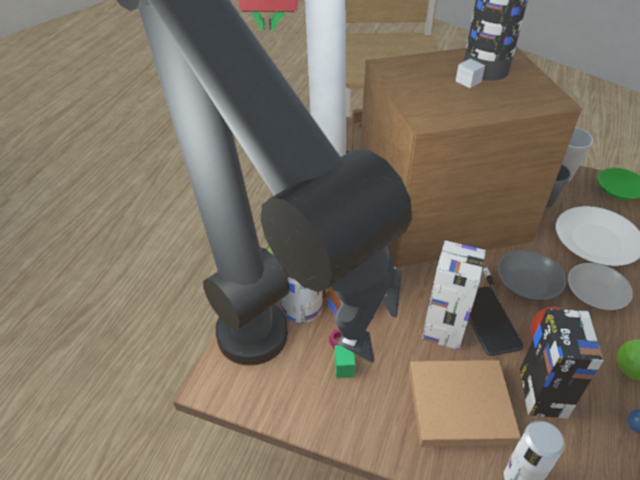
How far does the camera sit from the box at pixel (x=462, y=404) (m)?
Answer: 0.951
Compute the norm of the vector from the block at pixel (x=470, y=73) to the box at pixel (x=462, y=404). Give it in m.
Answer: 0.578
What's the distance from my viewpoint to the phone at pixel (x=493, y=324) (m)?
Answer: 1.087
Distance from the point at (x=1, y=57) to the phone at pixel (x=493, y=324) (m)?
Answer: 3.304
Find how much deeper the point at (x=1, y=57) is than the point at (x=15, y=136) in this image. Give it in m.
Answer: 0.540
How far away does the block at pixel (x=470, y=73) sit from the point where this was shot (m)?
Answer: 1.057
